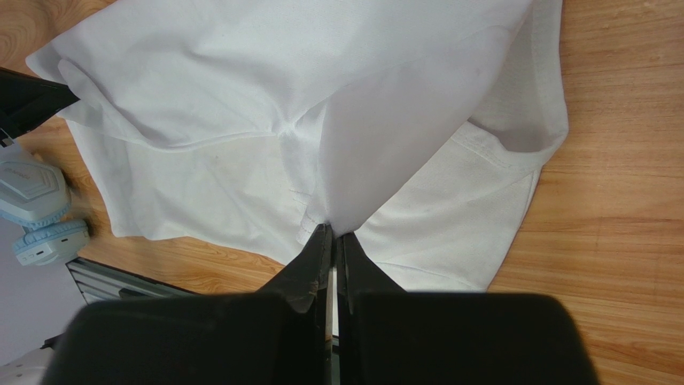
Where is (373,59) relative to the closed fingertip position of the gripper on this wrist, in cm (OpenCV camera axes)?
(2.4, -10.5, 7.9)

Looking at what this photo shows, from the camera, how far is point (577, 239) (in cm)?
21.3

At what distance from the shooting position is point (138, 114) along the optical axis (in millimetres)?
379

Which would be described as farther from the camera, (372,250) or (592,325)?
(372,250)

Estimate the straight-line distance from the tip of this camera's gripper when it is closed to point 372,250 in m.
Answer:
0.15

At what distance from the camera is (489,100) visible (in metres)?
0.20

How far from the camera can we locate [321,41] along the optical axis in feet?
0.80

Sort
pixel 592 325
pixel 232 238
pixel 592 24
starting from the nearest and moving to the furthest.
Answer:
1. pixel 592 24
2. pixel 592 325
3. pixel 232 238

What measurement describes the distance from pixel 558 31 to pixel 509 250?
13.8 centimetres

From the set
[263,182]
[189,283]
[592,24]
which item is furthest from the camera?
[189,283]

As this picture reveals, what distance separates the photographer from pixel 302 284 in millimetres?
83

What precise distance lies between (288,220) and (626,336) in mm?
268

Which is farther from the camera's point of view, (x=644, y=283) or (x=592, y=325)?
(x=592, y=325)

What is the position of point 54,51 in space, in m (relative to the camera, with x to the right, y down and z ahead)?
(-0.322, -0.159, 0.388)

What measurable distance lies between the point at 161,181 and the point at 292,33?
26.7cm

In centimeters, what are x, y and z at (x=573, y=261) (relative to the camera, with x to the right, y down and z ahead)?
(15.1, 4.5, 21.9)

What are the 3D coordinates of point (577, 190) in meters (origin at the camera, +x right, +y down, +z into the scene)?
(0.142, -0.001, 0.202)

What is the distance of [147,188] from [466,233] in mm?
390

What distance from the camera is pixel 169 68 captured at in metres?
0.33

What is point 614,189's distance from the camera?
193 mm

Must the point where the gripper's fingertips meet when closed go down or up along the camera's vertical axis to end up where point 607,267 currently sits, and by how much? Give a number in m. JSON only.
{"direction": "down", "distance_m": 0.030}

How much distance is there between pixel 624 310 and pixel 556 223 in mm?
71

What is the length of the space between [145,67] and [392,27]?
10.33 inches

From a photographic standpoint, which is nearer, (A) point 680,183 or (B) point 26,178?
(A) point 680,183

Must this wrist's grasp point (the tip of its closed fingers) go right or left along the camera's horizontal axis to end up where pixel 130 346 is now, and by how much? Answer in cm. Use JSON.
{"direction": "left", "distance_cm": 1.9}

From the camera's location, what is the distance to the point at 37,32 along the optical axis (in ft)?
1.38

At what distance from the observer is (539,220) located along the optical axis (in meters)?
0.22
